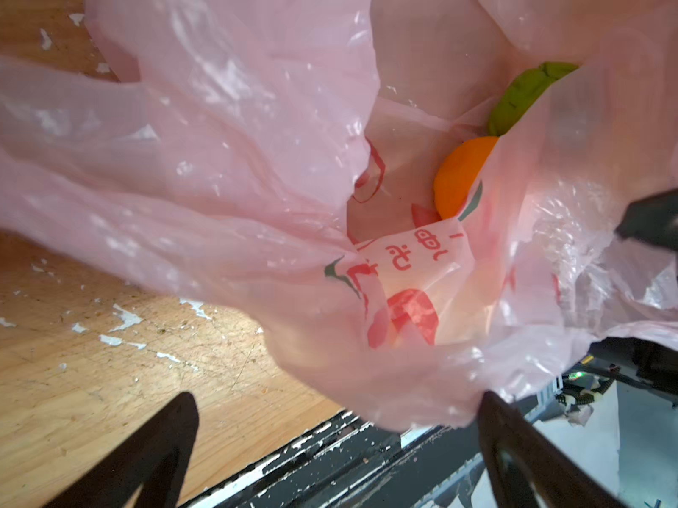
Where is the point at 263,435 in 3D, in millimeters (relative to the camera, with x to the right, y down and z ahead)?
(-54, 121, 204)

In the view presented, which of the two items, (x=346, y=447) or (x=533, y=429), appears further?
(x=346, y=447)

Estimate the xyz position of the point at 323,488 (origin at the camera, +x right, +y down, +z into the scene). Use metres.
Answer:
(-0.013, 0.175, 0.231)

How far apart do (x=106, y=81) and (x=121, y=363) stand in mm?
147

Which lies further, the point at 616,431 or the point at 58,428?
the point at 616,431

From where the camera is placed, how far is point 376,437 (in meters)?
0.247

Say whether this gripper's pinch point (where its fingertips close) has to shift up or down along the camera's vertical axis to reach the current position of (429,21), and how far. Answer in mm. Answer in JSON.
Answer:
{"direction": "up", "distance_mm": 217}

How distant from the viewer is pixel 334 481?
235 mm

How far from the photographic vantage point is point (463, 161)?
0.214m

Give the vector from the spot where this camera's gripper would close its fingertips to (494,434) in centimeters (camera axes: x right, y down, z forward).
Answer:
(4.7, 0.1, -1.2)

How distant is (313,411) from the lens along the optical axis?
8.61 inches

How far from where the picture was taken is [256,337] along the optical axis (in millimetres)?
194

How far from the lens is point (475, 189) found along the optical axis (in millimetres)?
193

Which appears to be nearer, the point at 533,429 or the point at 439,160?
the point at 533,429

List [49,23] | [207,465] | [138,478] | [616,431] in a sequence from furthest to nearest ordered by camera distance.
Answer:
[616,431] → [207,465] → [49,23] → [138,478]

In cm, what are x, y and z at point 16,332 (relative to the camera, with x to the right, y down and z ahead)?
(-16.7, 3.8, 14.3)

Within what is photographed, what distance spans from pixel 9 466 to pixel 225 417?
0.107 metres

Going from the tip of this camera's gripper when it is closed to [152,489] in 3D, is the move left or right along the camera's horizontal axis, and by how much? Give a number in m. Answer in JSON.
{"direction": "left", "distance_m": 0.052}

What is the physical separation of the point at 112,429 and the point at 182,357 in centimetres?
5.2

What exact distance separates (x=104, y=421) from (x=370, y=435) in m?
0.189

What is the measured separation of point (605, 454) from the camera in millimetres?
412

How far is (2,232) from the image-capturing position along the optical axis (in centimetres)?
13.6

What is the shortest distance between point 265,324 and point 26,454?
139mm

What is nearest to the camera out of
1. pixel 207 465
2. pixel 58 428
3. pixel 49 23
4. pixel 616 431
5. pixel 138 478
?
pixel 138 478

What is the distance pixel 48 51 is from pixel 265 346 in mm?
190

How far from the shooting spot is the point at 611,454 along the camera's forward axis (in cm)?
41.8

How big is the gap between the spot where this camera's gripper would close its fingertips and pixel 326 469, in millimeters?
176
